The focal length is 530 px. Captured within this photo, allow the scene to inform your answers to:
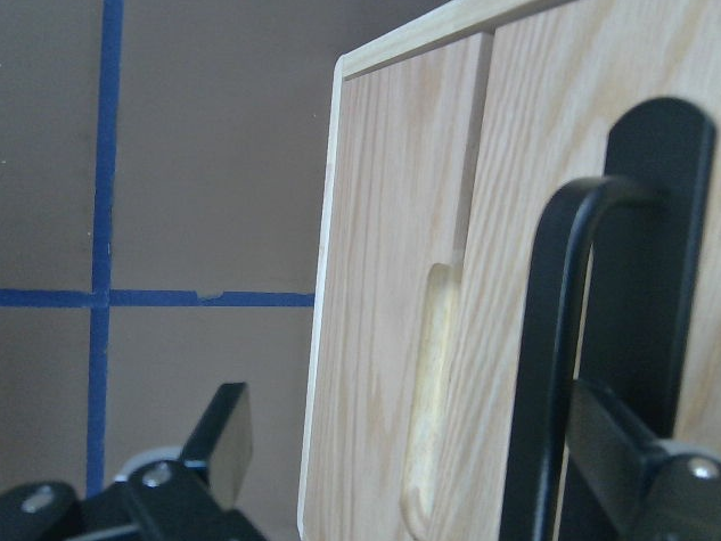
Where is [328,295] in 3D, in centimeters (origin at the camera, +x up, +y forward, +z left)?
(-1.6, 33.7, 2.0)

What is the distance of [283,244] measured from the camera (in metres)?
0.345

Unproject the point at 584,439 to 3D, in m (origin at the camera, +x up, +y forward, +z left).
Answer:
(-0.042, 0.131, -0.056)

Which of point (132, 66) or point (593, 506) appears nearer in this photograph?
point (593, 506)

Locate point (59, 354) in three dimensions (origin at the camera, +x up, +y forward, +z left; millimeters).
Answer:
(-48, 307, 172)

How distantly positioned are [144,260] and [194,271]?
2.9cm

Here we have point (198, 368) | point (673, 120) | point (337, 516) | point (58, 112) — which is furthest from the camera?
point (198, 368)

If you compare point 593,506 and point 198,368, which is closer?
point 593,506

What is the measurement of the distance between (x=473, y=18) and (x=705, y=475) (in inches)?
6.80

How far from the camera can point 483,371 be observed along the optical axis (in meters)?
0.194

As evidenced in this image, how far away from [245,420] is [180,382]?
215mm

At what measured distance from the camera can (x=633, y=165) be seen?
14.1 centimetres

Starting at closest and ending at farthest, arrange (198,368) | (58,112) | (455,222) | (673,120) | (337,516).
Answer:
1. (673,120)
2. (455,222)
3. (58,112)
4. (337,516)
5. (198,368)

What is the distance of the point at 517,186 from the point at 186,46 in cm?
21.6

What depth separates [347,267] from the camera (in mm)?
308

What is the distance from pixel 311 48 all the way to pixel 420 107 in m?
0.124

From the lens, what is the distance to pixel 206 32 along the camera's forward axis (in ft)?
0.994

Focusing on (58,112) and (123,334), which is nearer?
(58,112)

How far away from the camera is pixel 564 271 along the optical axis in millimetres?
127

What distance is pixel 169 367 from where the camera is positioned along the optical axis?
33.2 cm

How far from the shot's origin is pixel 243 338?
0.346 metres

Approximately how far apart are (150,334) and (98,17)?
177mm

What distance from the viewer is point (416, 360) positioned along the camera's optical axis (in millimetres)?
235
